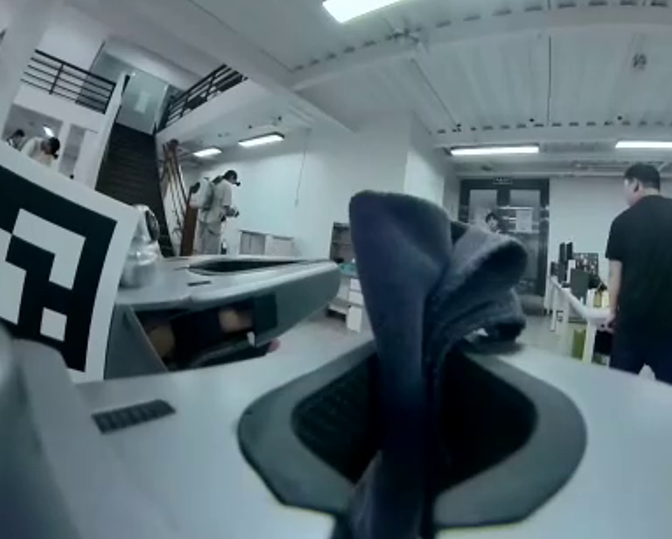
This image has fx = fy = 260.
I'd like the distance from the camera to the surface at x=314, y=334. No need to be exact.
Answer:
10 feet
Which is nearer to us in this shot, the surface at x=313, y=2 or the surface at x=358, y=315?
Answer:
the surface at x=313, y=2
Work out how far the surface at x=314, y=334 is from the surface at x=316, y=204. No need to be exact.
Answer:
6 feet
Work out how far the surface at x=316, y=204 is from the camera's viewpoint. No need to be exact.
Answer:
13 feet
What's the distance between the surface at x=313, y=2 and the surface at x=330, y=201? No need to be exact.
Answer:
8 feet
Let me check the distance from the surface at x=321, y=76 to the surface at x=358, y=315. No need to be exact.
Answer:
8 feet
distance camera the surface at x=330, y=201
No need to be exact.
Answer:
12 feet
